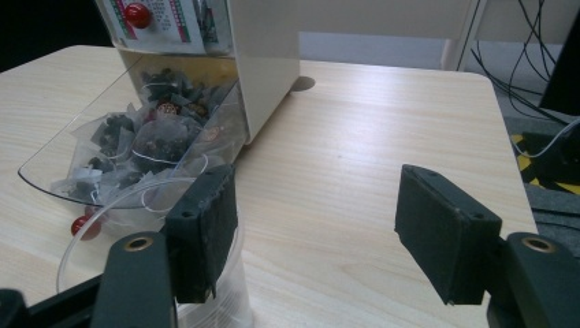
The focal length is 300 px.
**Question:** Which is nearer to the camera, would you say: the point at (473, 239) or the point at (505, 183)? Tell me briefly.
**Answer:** Going with the point at (473, 239).

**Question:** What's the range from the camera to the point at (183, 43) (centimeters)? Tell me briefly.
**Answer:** Estimated at 23.0 cm.

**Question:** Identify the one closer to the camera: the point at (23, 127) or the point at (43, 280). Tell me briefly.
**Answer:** The point at (43, 280).

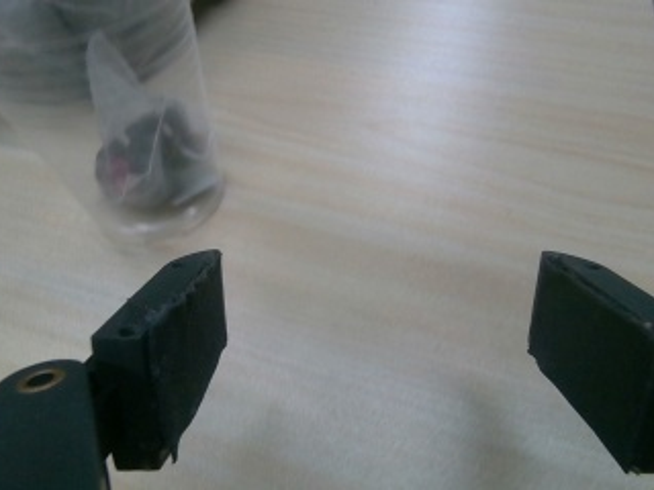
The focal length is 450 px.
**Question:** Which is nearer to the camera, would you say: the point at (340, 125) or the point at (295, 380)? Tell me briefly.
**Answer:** Going with the point at (295, 380).

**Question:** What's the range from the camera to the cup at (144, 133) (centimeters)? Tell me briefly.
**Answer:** Estimated at 13.5 cm.

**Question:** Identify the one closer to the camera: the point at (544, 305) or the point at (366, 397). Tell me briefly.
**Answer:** The point at (544, 305).

